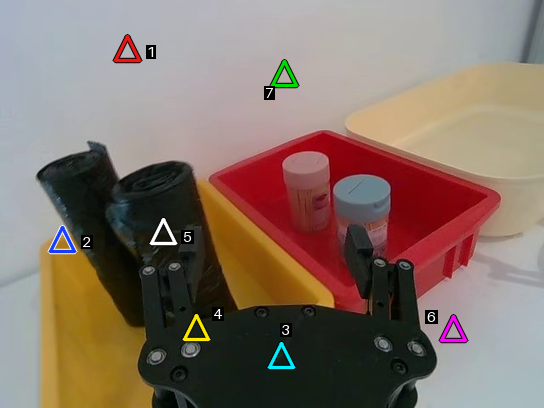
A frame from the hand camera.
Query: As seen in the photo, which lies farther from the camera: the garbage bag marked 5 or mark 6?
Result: mark 6
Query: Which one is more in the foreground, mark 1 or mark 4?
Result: mark 4
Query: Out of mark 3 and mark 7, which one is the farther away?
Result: mark 7
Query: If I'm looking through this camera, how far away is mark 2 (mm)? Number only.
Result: 332
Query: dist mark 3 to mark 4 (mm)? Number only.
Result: 29
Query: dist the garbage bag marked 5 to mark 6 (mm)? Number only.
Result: 234
